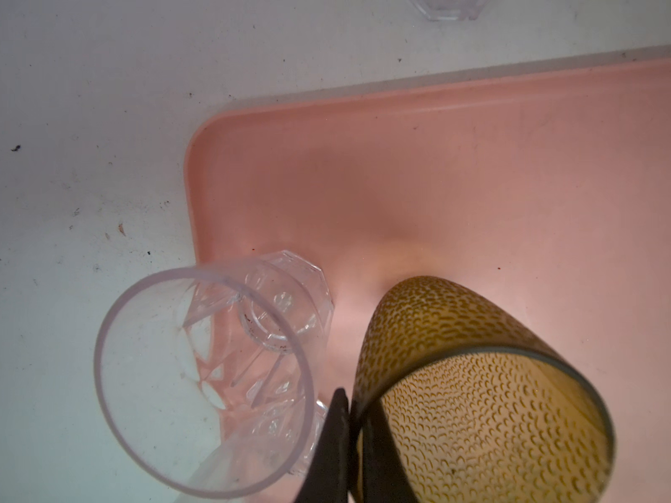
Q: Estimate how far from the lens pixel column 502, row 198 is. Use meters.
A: About 0.158 meters.
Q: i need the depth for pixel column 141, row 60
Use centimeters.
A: About 18.5 centimeters.
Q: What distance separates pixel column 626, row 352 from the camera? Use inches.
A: About 6.3 inches.
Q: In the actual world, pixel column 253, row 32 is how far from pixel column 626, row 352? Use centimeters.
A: About 28.9 centimeters.
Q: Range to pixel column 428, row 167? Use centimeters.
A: About 16.3 centimeters.
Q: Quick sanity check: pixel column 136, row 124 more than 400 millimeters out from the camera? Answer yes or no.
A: No.
